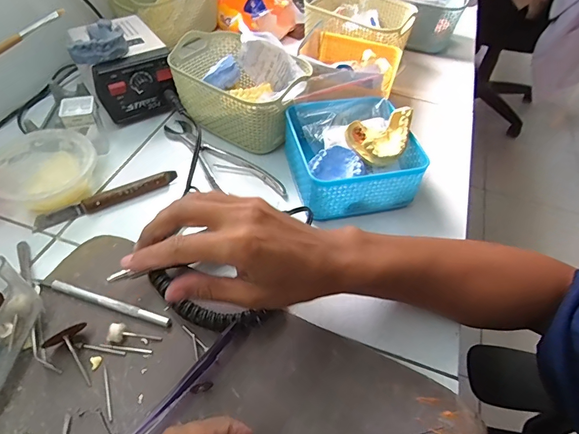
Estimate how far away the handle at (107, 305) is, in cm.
33.6
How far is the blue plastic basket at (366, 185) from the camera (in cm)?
43.6
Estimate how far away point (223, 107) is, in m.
0.446
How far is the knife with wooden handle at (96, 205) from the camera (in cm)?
41.4
